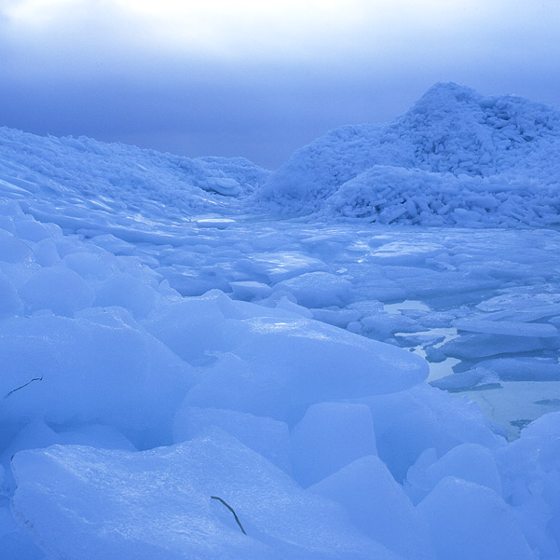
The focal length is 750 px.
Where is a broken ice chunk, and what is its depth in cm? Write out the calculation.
Pixel: (505, 327)
Endpoints: (453, 323), (557, 332)
Size in pixels = √((557 - 453)² + (332 - 323)²) = 104 px
True size ≈ 55.0 cm
Distance from the camera = focal length × true size / size in pixels = 750 × 55.0 / 104 = 396.6 cm
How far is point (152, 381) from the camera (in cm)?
211.1
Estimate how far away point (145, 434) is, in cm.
206.9
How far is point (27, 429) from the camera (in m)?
1.890
